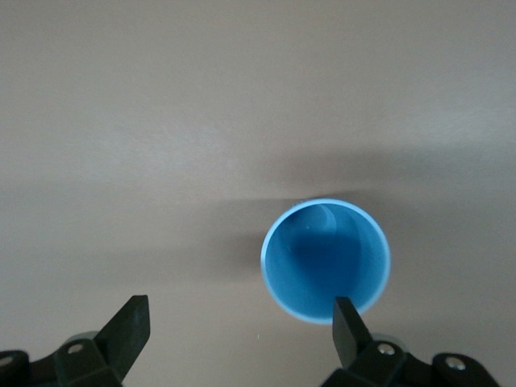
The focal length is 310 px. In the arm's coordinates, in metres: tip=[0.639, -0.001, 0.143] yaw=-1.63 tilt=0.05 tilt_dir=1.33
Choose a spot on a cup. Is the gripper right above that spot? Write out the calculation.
Cup: at (325, 250)
Spot straight below the gripper: (257, 249)
Gap right in the picture ≈ 0.064 m
Gap up in the picture ≈ 0.001 m
Picture right, in the arm's axes = (cos(yaw), sin(yaw)) = (cos(-1.63), sin(-1.63)) = (-0.059, -0.998)
Picture up, in the arm's axes = (-sin(yaw), cos(yaw)) = (0.998, -0.059)
Move = gap right * picture right + gap up * picture up = 0.064 * (-0.059, -0.998) + 0.001 * (0.998, -0.059) = (-0.003, -0.064) m
New position = tip + move = (0.639, -0.001) + (-0.003, -0.064) = (0.636, -0.065) m
Length of the move = sqrt((-0.003)^2 + (-0.064)^2) = 0.064 m
Lined up (within 0.02 m)? 0.064 >= 0.02, so no
